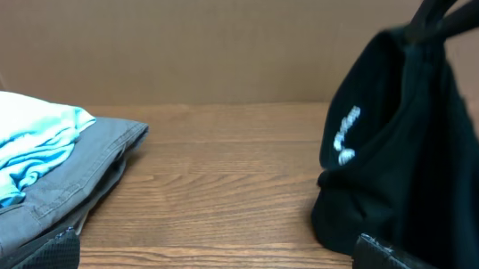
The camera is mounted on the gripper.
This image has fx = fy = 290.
Q1. Is the target, the light blue garment at 4,136, left or right of where the fingers are?
A1. left

Q2. How far ahead of the fingertips, along the gripper's axis, is the black fabric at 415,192?
A2. around 5.1in

Q3. Tell the distance of the fingers tips to the small white logo.
A3. around 7.8in

Q4. Is the grey garment at 73,185 leftward or rightward of the gripper?
A4. left

